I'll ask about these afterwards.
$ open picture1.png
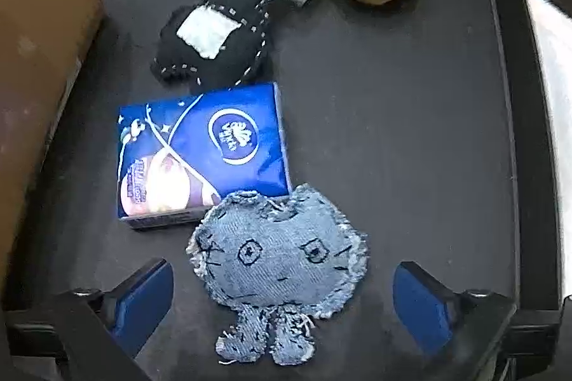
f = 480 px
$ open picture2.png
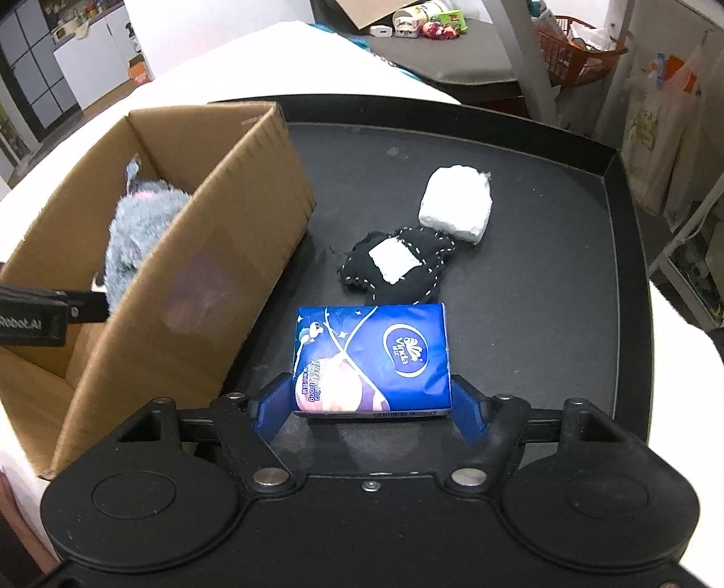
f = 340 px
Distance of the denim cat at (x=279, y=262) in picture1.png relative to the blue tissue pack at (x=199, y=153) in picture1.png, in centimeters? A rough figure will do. About 6 cm, straight-line.
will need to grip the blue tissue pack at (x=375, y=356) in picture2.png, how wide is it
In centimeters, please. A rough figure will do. Just about 6 cm.
